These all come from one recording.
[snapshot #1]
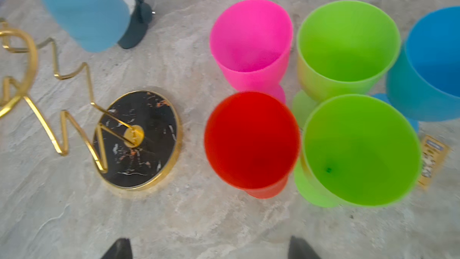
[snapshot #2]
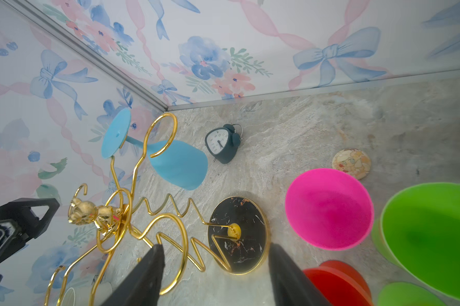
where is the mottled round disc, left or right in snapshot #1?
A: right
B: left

B

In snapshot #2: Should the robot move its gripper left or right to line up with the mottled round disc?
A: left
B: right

B

